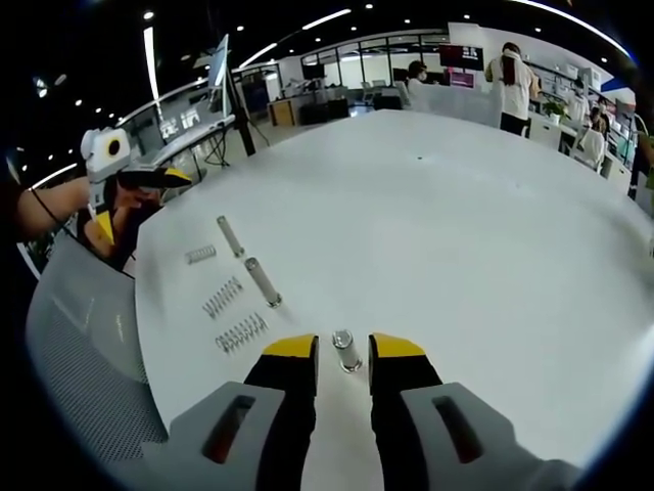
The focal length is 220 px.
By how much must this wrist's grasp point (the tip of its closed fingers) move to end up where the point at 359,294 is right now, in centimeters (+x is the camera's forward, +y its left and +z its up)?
(7.4, -1.8, 1.4)

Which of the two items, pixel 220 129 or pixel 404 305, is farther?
pixel 220 129

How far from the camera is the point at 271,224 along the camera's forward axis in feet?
1.010

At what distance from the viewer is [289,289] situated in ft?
0.703

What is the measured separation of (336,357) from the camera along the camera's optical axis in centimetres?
15.6

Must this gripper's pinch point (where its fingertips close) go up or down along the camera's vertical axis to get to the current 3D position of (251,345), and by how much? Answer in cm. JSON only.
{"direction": "down", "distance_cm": 3.1}

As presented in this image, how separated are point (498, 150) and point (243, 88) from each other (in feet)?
19.184

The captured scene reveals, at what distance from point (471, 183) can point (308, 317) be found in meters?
0.343

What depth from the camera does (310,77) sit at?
4021mm

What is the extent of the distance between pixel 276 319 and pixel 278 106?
5.355m

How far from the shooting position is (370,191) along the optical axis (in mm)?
334

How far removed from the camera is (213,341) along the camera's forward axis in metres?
0.175

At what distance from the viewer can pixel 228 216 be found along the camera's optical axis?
35.2 centimetres

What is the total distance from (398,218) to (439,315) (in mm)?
145

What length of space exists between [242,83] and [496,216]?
6.076 metres

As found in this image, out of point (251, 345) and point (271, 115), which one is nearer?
point (251, 345)

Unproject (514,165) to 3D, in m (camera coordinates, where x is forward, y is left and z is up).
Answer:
(0.374, -0.440, 0.191)

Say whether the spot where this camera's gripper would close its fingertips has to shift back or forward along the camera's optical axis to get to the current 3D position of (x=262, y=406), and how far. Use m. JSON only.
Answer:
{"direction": "back", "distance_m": 0.075}

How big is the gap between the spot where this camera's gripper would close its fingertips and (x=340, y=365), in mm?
42

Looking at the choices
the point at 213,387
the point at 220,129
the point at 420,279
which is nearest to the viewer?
the point at 213,387

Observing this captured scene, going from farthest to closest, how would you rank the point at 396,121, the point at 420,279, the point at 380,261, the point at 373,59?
the point at 373,59, the point at 396,121, the point at 380,261, the point at 420,279

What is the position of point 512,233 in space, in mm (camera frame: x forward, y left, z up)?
(218, -234, 12)

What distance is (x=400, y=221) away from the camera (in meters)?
0.269

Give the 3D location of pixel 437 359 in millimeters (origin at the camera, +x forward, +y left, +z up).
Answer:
(138, -79, -91)

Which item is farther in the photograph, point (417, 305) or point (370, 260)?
point (370, 260)

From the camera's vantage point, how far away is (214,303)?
211mm

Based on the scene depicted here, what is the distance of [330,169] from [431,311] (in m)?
0.343
